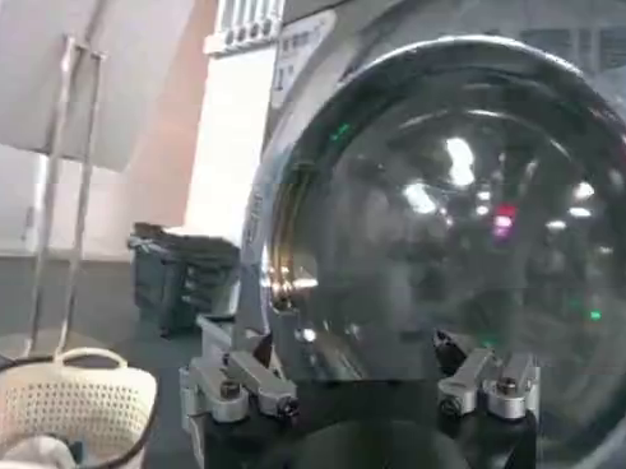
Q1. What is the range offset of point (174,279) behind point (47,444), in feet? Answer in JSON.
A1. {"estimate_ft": 3.4}

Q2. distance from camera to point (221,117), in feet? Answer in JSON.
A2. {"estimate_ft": 6.8}

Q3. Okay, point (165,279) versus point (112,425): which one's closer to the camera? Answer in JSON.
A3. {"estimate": "point (112,425)"}

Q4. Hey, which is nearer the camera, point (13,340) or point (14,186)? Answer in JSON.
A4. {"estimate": "point (13,340)"}

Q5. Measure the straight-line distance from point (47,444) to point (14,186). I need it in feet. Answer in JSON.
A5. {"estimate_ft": 9.0}

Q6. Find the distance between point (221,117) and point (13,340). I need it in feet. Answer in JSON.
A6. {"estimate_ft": 4.2}

